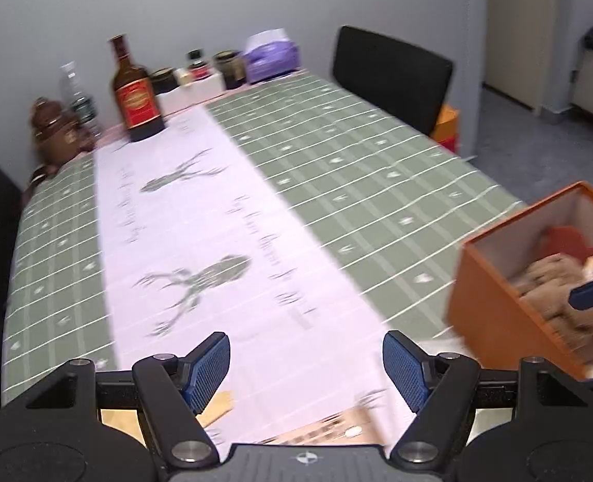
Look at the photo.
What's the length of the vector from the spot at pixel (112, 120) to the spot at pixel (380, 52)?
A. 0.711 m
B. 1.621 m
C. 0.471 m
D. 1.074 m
A.
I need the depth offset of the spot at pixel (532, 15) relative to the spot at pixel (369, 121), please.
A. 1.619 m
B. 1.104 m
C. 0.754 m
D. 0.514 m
B.
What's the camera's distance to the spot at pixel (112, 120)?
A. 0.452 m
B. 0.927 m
B.
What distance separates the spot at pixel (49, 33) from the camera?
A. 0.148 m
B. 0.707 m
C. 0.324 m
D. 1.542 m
B.
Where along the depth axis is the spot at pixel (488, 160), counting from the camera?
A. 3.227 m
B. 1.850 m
B.
